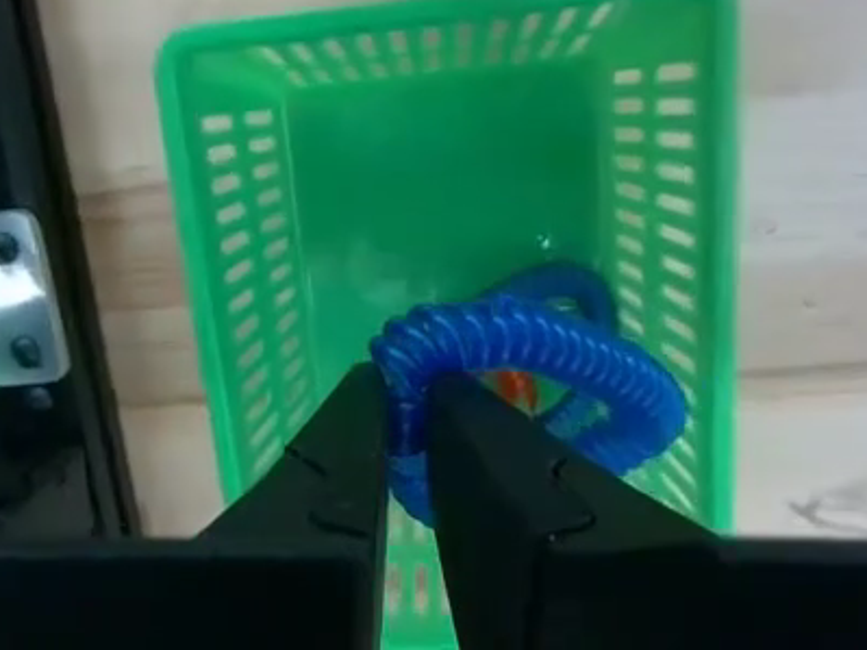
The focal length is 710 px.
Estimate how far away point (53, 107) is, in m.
0.20
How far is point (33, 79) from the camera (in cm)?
19.4
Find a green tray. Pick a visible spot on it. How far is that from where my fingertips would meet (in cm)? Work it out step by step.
Where the fingertips would meet: pixel (408, 388), depth ≈ 11.0 cm
Green tray: pixel (426, 142), depth ≈ 19.2 cm
Forward = object depth - fingertip depth = 19.2 - 11.0 = 8.2 cm
Right of the fingertips ≈ 1.3 cm
Down from the fingertips ≈ -5.2 cm
Total distance = sqrt(forward^2 + right^2 + down^2) = sqrt(8.2^2 + 1.3^2 + (-5.2)^2) = 9.8 cm
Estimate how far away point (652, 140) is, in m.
0.16
